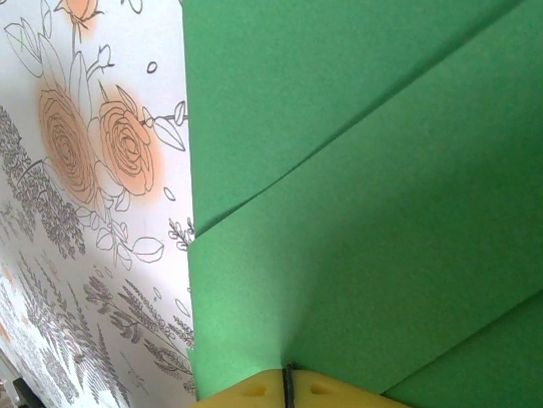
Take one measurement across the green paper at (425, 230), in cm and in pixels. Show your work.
Real span ~ 3.6 cm
Edges: (351, 128), (490, 321)
Span in pixels = sqrt((490 - 351)**2 + (321 - 128)**2) = 238 px
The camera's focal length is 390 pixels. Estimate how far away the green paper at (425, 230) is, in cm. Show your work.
Depth = focal length * real span / span in pixels = 390 * 3.6 / 238 = 5.9 cm
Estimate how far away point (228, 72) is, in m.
0.072
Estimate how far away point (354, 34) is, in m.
0.054
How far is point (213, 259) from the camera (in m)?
0.096
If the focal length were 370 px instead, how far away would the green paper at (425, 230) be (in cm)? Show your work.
Depth = focal length * real span / span in pixels = 370 * 3.6 / 238 = 5.6 cm
